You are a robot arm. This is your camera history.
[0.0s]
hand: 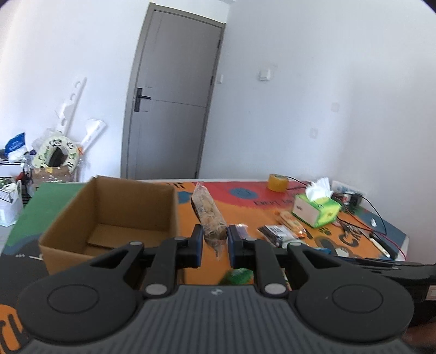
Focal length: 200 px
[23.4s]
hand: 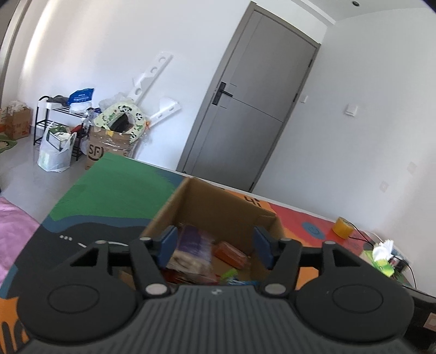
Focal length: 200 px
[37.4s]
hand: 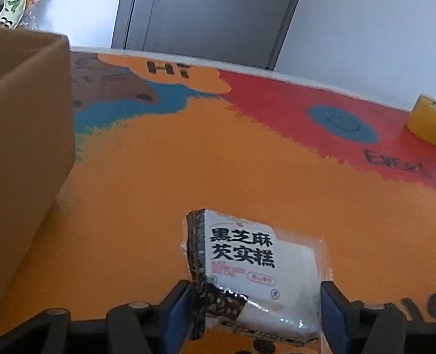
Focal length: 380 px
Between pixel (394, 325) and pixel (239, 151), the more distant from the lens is pixel (239, 151).
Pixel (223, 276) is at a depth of 132 mm.
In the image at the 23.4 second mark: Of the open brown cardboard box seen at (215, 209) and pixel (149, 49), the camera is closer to the open brown cardboard box seen at (215, 209).
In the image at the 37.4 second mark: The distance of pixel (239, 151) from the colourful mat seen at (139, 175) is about 95 mm.
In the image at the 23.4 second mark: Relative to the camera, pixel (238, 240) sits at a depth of 317 mm.
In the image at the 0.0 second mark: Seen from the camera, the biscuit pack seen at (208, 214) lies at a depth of 148 mm.
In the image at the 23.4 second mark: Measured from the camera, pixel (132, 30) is 1311 mm away.
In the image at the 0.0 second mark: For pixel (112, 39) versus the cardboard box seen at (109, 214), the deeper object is pixel (112, 39).
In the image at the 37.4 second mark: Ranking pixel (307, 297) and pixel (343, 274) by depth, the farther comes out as pixel (343, 274).
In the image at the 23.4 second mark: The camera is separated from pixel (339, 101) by 1252 mm.
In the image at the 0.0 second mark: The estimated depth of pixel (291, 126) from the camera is 1131 mm.
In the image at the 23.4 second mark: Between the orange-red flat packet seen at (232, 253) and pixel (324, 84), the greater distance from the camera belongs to pixel (324, 84).
